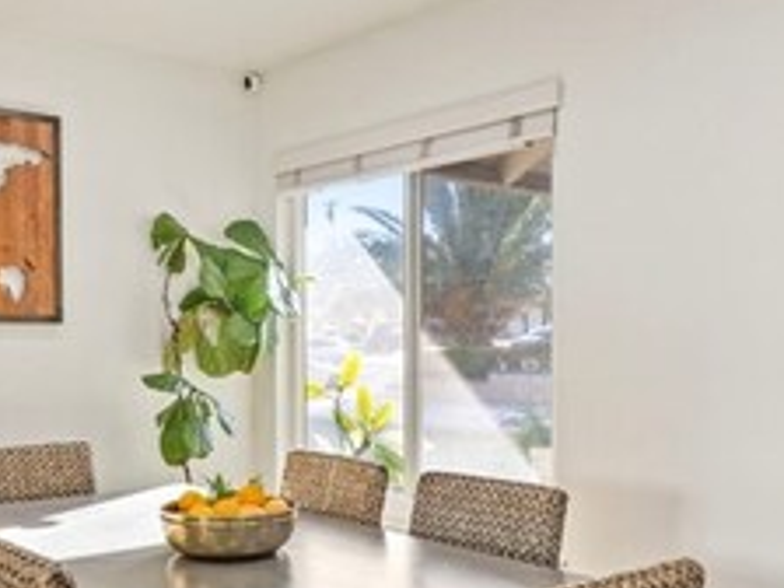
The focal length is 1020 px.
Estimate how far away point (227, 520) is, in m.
2.277
